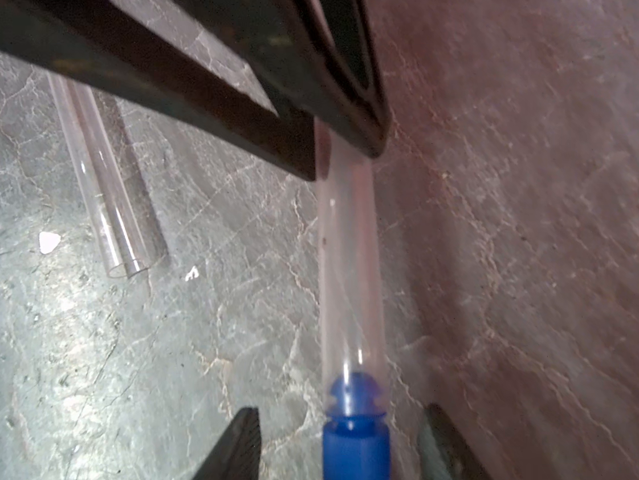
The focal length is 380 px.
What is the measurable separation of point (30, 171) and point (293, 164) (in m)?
0.136

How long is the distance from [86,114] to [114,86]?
12.3 centimetres

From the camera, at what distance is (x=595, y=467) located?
0.457ft

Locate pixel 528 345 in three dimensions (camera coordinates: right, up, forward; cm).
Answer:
(8.2, -3.8, 14.9)

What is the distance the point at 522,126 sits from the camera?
172mm

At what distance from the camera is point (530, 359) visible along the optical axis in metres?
0.148

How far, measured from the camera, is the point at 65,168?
169 millimetres

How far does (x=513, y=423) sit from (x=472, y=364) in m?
0.023

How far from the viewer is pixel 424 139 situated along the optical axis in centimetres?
17.1

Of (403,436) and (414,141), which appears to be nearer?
(403,436)

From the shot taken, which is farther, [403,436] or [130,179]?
[130,179]

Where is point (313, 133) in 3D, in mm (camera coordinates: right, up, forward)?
(-2, 29, 109)

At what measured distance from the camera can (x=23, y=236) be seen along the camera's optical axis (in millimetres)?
162

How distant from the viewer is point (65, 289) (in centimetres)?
15.7

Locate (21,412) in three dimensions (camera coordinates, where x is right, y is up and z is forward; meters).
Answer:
(-0.107, -0.058, 0.147)

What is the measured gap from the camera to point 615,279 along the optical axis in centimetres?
15.5

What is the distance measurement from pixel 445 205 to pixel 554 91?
0.079m

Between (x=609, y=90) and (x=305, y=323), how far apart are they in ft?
0.580

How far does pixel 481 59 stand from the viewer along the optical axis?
0.181 metres

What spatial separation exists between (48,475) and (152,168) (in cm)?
11.1
